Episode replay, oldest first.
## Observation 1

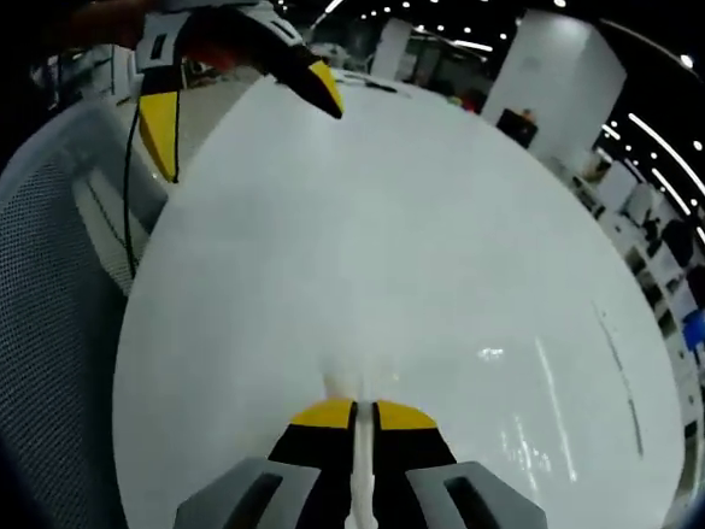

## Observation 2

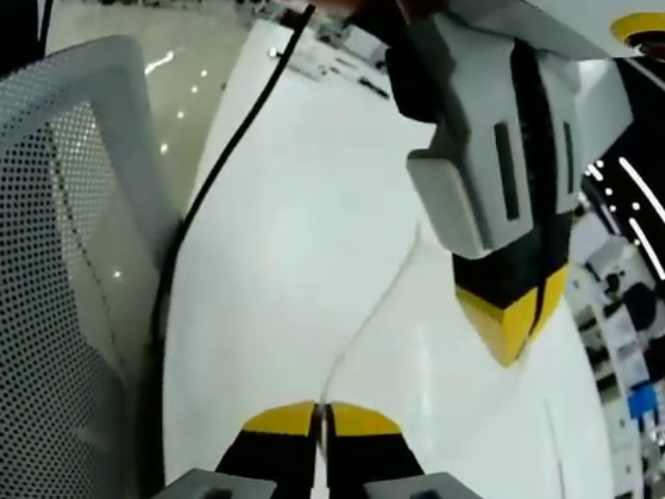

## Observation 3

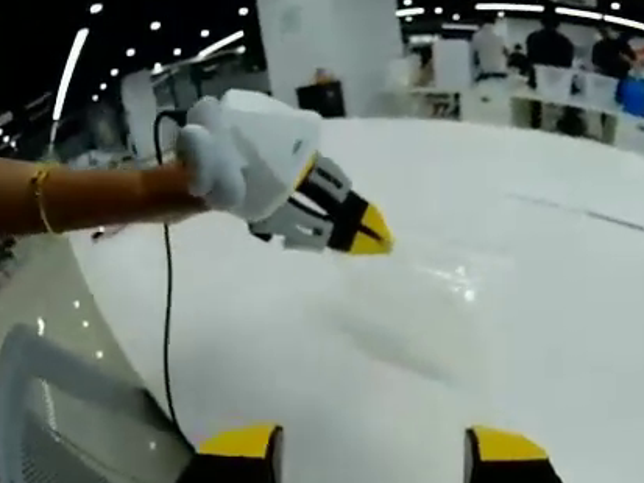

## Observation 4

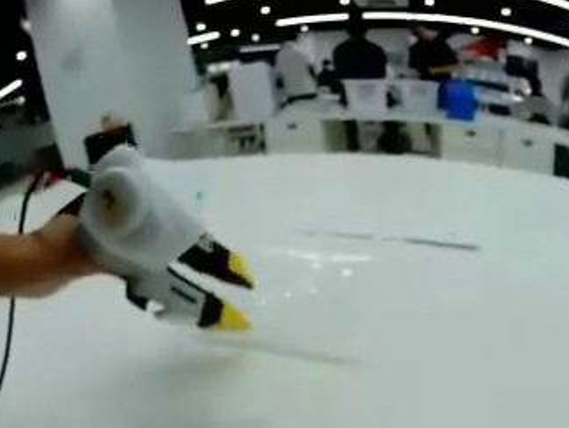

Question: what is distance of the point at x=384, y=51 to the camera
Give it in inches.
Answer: 109.5 in

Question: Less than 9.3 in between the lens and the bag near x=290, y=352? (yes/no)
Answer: no

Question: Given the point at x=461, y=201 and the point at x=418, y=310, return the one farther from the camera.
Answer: the point at x=461, y=201

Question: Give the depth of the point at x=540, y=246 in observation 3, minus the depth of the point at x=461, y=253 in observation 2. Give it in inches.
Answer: 11.2 in

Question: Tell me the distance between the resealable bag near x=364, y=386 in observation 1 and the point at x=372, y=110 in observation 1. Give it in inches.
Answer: 25.4 in

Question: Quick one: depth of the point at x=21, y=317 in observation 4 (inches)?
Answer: 16.4 in

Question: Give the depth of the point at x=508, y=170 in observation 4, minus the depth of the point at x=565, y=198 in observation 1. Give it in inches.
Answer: 13.2 in

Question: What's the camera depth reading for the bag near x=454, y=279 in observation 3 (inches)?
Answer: 13.8 in

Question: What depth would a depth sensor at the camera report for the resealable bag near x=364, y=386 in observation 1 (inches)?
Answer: 5.8 in

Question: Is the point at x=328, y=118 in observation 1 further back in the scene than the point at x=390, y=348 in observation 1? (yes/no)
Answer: yes

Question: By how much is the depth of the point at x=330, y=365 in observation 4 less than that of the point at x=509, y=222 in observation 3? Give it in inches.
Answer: 5.0 in

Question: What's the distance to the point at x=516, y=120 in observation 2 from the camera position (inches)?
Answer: 2.5 in

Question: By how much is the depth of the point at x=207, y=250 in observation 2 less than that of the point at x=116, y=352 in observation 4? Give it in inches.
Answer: 4.4 in

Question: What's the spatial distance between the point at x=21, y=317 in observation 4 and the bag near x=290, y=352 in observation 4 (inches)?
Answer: 15.5 in

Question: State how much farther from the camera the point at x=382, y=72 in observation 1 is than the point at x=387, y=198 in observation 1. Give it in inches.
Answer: 166.0 in

